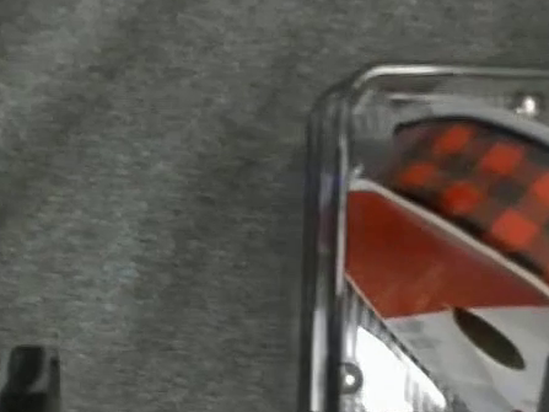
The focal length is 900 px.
Estimate the camera's range to the spot at (133,112). In cm, please. Answer: approx. 28.1 cm
Guess how far the spot at (187,166) is from the lens. In cm, please. Answer: approx. 28.4 cm
The spot at (273,204) from the spot at (366,5), distance? In cm, please. Answer: approx. 6.9 cm
how far the spot at (133,112) from the spot at (47,20)
In cm, please. Answer: approx. 3.9 cm
What is the depth value of the spot at (488,1)? In cm, please. Answer: approx. 30.4 cm
Does the spot at (273,204) fall at a range of less than 10 cm from the camera? Reply YES or NO. Answer: NO
distance the spot at (488,1) and the spot at (187,166)
In cm, please. Answer: approx. 10.8 cm
I want to know how far the spot at (47,20) is from the camera. In cm, please. Answer: approx. 27.7 cm
